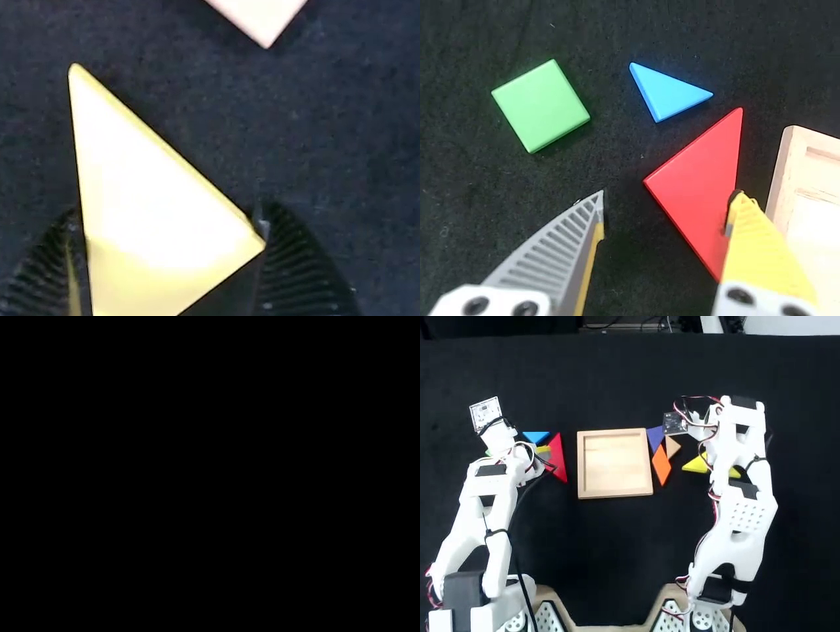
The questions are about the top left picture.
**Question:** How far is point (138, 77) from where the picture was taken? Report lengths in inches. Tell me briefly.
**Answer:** Around 3.9 inches.

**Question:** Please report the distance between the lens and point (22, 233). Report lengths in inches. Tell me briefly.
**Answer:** Somewhere near 4.7 inches.

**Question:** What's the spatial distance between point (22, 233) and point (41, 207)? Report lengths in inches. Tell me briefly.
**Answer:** 0.4 inches or so.

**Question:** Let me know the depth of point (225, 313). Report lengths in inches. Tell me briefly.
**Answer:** Maybe 5.5 inches.

